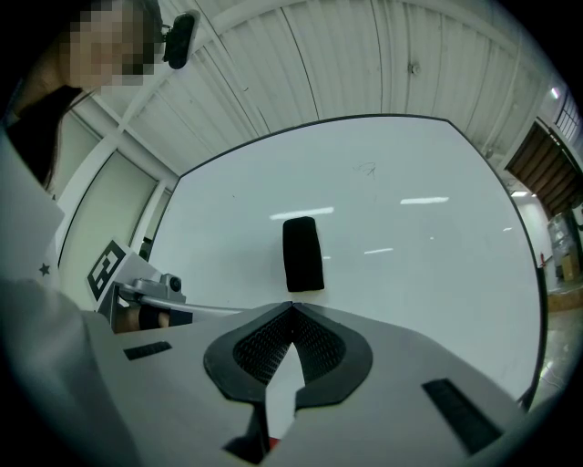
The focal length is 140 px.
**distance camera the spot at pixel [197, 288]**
27.7 cm

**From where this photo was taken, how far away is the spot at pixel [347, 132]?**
33.5 cm

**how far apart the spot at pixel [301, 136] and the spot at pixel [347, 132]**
14.0 cm

